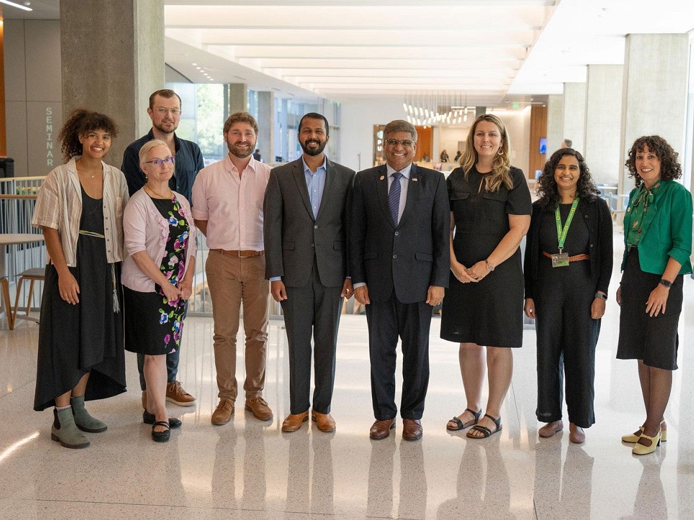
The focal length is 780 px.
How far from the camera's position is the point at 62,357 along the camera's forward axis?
13.4ft

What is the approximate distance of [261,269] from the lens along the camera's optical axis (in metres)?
4.49

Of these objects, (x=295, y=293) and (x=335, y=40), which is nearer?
(x=295, y=293)

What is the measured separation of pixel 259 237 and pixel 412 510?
5.89 feet

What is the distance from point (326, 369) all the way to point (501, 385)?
988 millimetres

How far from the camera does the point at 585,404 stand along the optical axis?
415 cm

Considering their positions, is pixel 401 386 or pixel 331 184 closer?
pixel 331 184

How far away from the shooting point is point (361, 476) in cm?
377

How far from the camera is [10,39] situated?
17147 mm

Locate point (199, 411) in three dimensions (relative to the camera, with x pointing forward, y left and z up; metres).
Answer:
(4.78, 0.90, -0.93)

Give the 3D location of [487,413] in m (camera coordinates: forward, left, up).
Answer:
(4.38, -0.80, -0.87)

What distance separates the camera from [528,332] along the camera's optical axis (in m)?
7.03

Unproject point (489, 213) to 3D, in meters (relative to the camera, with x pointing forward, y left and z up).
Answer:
(4.07, -0.75, 0.25)

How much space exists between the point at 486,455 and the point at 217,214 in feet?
6.50

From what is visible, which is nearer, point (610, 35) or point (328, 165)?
point (328, 165)

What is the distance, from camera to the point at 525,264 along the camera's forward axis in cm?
428

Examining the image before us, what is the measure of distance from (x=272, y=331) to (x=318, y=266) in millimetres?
2923

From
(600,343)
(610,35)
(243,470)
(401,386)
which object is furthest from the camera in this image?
(610,35)

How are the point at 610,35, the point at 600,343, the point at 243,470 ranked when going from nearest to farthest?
1. the point at 243,470
2. the point at 600,343
3. the point at 610,35

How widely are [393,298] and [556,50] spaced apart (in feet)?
49.2

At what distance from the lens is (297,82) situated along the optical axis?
28.2 m

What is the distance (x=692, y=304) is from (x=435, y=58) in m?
13.4

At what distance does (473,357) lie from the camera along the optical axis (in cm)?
435
